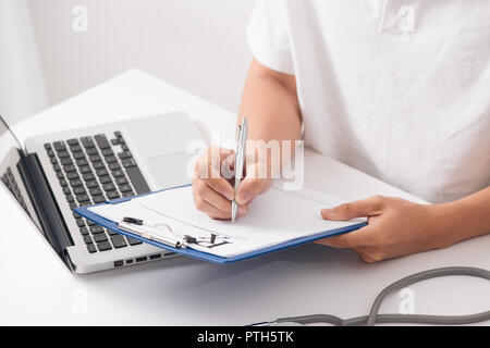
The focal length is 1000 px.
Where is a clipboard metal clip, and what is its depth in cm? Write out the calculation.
Position in the image: (154, 234)
Edges: (119, 222), (195, 241)
Apparent size = sqrt((195 - 119)^2 + (241 - 222)^2) = 78 px
Real size ≈ 9.1 cm
Depth = focal length * real size / apparent size = 1000 * 9.1 / 78 = 116.7 cm
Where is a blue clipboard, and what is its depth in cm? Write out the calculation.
Position in the image: (196, 252)
Edges: (74, 209), (366, 224)
Apparent size = sqrt((366 - 74)^2 + (224 - 209)^2) = 292 px
Real size ≈ 34.2 cm
Depth = focal length * real size / apparent size = 1000 * 34.2 / 292 = 117.1 cm
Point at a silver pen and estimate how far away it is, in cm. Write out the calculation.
Position in the image: (240, 160)
Edges: (233, 221), (244, 117)
Apparent size = sqrt((244 - 233)^2 + (221 - 117)^2) = 105 px
Real size ≈ 12.7 cm
Depth = focal length * real size / apparent size = 1000 * 12.7 / 105 = 121.0 cm
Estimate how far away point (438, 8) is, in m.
1.295
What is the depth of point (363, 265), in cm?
122.3
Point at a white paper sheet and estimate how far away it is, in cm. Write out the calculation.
Position in the image: (237, 234)
Edges: (89, 208), (362, 221)
Apparent size = sqrt((362 - 89)^2 + (221 - 208)^2) = 273 px
Real size ≈ 33.0 cm
Depth = focal length * real size / apparent size = 1000 * 33.0 / 273 = 120.9 cm
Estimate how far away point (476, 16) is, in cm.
126.5
